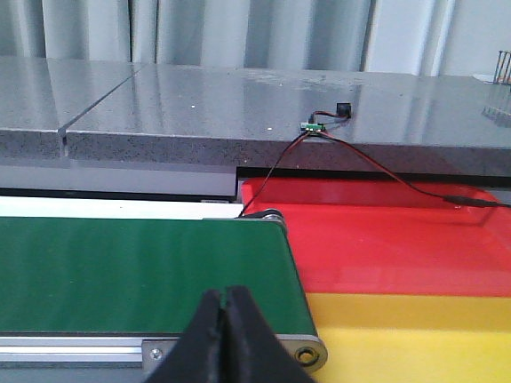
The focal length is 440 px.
how much sideways and how much vertical for the gripper to target the yellow tray located at <415, 360> 0.146 m right, then 0.167 m down
Say whether the arm needs to shift left or right to align with the red tray located at <363, 235>. right
